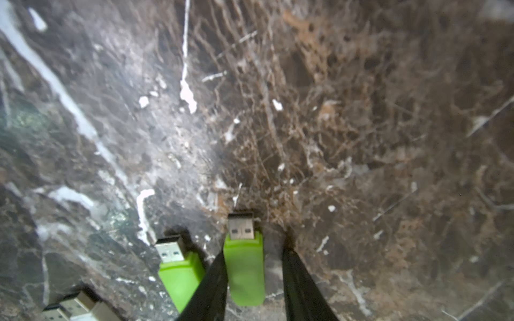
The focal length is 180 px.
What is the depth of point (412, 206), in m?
0.084
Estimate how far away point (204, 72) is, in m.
0.065
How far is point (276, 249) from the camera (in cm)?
9.4
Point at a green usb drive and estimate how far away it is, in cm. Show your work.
Pixel: (243, 253)
Endpoints: (224, 260), (263, 258)
Apparent span = sqrt((263 - 224)**2 + (260 - 258)**2) = 39 px
Actual span ~ 1.8 cm
Depth = focal length * actual span / apparent span = 180 * 1.8 / 39 = 8.3 cm
